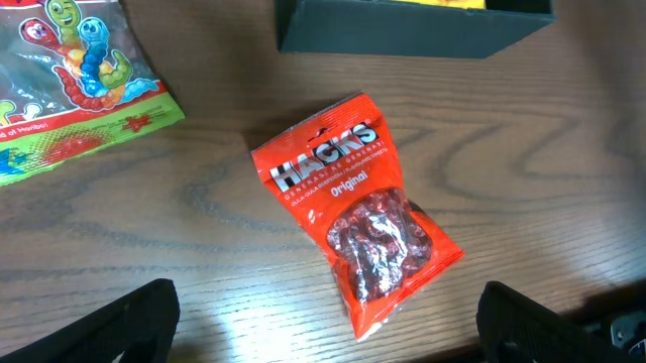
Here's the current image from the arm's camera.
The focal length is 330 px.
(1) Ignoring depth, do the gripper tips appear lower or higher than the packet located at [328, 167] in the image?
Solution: lower
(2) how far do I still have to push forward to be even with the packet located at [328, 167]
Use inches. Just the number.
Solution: 6.0
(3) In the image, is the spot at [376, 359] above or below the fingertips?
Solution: below
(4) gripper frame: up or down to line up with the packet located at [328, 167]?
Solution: down
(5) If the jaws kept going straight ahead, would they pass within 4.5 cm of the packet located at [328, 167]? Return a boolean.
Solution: true
